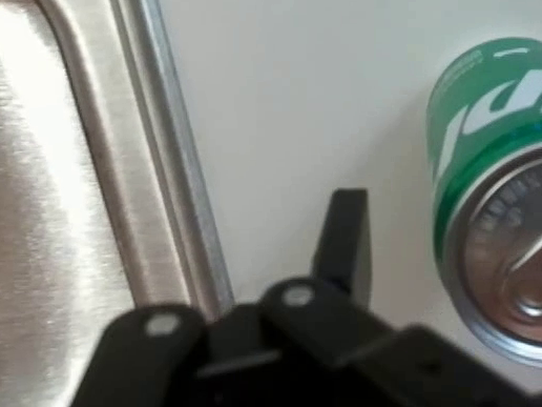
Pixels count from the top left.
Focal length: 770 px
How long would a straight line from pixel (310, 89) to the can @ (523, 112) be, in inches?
Roughly 4.1 inches in a straight line.
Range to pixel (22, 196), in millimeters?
The depth is 293 millimeters.
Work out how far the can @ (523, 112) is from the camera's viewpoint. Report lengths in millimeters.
Estimated at 171 millimeters.
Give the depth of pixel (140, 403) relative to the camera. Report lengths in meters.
Roughly 0.100 meters from the viewpoint.
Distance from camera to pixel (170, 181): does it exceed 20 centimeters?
yes
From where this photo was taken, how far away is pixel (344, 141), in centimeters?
I'd say 26.7 centimeters.
